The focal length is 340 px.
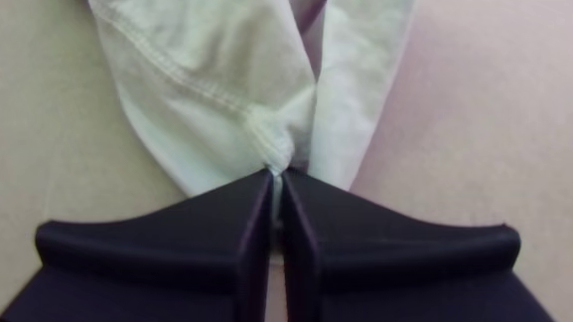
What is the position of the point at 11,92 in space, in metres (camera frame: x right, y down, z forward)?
(-0.128, -0.024, 0.119)

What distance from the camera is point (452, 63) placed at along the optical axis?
0.171 meters

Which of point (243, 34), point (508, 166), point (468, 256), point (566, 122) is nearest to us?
point (468, 256)

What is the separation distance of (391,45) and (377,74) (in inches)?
0.48

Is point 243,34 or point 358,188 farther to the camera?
point 358,188

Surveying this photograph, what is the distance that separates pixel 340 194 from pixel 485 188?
10.7 cm

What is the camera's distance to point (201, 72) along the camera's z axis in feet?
0.342

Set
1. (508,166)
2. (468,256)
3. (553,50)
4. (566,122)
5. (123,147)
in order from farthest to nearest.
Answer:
(553,50) > (566,122) > (508,166) > (123,147) > (468,256)

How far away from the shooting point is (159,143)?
11.6cm

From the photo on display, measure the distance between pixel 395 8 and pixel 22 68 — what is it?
17.0 cm

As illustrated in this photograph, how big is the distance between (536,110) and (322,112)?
0.521ft

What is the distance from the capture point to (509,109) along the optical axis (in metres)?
0.167

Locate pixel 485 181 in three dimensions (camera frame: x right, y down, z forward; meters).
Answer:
(0.095, 0.014, 0.146)

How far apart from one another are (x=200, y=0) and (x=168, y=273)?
9.0cm

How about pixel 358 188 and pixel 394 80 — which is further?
pixel 394 80

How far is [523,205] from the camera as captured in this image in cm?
14.4

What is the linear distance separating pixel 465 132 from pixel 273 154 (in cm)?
10.6

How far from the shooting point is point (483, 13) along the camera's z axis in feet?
0.645

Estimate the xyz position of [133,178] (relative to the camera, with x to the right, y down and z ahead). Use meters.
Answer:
(-0.057, 0.008, 0.119)

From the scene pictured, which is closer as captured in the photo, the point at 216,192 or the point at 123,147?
the point at 216,192

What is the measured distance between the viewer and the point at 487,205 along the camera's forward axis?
14.1 cm

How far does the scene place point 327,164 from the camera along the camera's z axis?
110 mm

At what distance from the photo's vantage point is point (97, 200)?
11.4 centimetres
